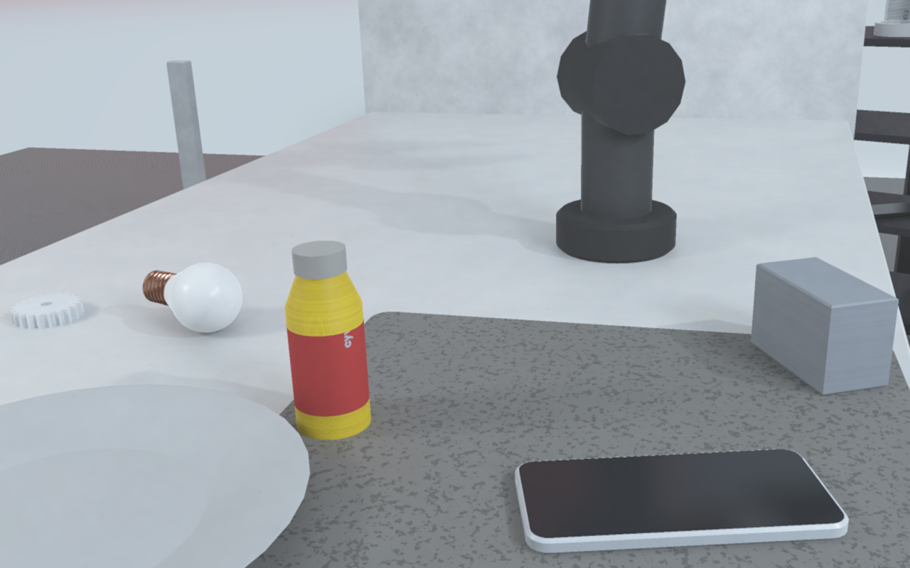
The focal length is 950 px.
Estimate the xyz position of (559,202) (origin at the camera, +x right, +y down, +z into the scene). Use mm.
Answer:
(113, -89, 1034)

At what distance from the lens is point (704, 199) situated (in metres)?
1.023

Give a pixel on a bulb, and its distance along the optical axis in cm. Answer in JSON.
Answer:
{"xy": [197, 295], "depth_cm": 68.3}

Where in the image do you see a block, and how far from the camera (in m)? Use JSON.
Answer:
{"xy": [824, 324], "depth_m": 0.564}

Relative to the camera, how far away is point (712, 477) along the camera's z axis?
1.566ft

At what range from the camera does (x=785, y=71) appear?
1.432 metres

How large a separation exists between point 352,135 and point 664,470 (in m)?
1.058

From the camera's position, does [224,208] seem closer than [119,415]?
No

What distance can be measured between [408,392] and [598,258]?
0.956ft

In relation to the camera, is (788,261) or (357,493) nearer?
(357,493)

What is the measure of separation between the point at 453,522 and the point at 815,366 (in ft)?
0.845

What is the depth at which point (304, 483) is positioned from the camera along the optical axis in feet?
1.530

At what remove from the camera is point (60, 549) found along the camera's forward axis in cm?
44.6

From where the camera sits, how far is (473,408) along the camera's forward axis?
577 millimetres

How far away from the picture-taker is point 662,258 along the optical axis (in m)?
0.839

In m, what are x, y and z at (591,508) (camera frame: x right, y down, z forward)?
(0.065, 0.108, 0.456)

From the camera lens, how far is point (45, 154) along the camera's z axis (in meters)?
5.984

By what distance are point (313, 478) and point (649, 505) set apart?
0.578 ft

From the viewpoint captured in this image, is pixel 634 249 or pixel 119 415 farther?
pixel 634 249
